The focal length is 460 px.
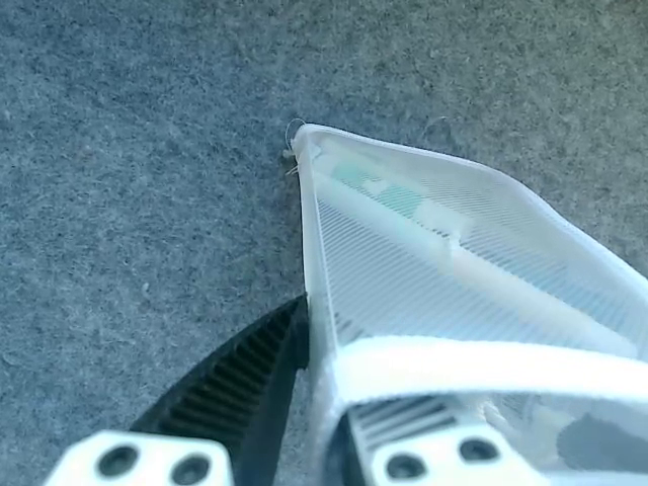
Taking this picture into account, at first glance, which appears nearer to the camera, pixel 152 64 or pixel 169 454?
pixel 169 454

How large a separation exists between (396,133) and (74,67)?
0.194 metres

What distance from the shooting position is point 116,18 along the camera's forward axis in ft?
0.876

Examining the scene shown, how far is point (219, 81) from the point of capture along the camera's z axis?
0.906 feet

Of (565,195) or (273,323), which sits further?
(565,195)

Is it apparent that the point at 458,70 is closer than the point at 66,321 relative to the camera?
No

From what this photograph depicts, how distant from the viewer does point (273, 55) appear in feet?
0.931

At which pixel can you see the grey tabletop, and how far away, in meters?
(122, 151), 0.263 meters

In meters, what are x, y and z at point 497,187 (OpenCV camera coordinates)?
(0.109, -0.035, 0.293)

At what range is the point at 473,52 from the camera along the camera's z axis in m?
0.311

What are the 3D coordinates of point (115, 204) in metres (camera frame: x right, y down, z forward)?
(-0.119, -0.022, 0.261)

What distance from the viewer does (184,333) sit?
10.37 inches

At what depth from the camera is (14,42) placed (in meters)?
0.256

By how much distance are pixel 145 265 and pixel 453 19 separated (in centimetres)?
25.3

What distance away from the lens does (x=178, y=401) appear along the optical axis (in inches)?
3.51

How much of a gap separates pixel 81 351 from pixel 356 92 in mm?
223

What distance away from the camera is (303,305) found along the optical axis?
13.8cm

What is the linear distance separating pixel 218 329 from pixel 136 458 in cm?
19.9
